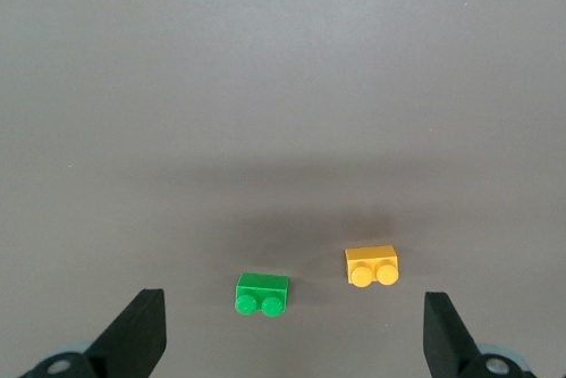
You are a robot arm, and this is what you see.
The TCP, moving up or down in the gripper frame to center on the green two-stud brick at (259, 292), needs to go 163 mm down.
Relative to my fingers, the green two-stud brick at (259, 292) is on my left.
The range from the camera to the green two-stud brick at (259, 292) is 540 mm.
